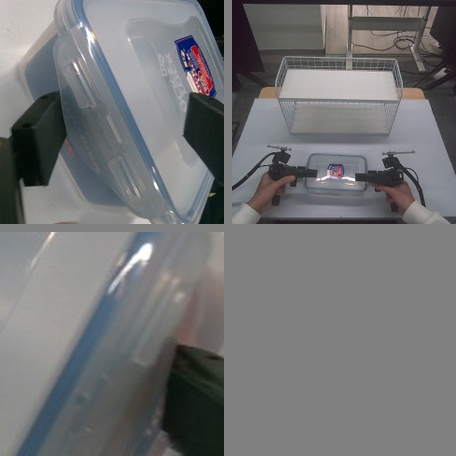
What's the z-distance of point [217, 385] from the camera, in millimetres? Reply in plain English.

83 mm.

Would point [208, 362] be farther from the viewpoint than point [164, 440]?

Nope.

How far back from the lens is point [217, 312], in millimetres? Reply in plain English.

I'd say 149 mm.

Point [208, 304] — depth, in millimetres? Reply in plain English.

Its depth is about 152 mm.

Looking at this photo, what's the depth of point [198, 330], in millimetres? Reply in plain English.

150 mm.

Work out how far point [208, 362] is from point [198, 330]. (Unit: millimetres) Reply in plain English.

approx 60 mm

